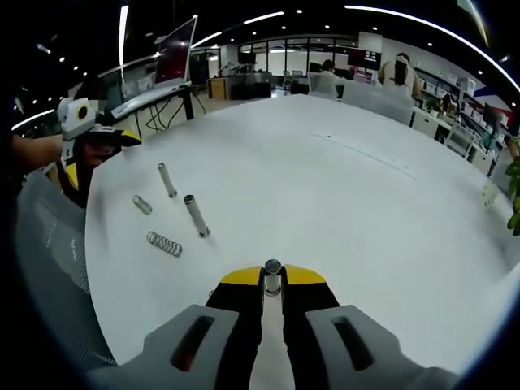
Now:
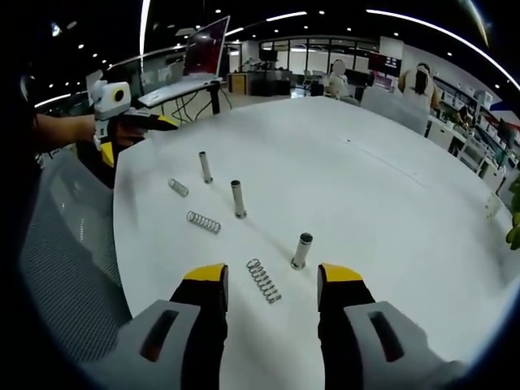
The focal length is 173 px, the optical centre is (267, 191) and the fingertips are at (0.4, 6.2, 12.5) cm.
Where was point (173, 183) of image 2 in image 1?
[137, 200]
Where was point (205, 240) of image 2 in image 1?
[168, 263]
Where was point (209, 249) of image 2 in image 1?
[170, 275]
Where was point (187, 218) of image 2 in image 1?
[147, 239]
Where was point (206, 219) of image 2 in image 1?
[167, 240]
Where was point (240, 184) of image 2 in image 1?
[194, 200]
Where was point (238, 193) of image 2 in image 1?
[195, 210]
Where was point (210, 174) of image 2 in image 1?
[173, 187]
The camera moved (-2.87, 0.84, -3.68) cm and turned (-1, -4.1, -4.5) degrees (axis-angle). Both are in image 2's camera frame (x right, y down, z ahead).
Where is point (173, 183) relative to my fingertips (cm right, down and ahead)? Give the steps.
In image 1: (137, 200)
Lens distortion: too large to triangulate
Depth by eye ≈ 28.2 cm
Right of the camera ≈ -17.1 cm
Down from the camera ≈ -1.5 cm
From the fingertips = (right, down, depth) - fingertips = (-17.1, -1.5, 28.2) - (0.4, 6.2, 12.5) = (-17.5, -7.7, 15.7) cm
Would the fingertips close on that exact spot? no
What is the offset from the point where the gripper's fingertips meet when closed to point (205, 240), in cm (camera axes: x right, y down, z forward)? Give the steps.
In image 1: (168, 263)
Lens distortion: too large to triangulate
Depth by eye ≈ 20.8 cm
Right of the camera ≈ -7.9 cm
Down from the camera ≈ 6.3 cm
From the fingertips = (right, down, depth) - fingertips = (-7.9, 6.3, 20.8) - (0.4, 6.2, 12.5) = (-8.3, 0.1, 8.3) cm
Would the fingertips close on that exact spot? no
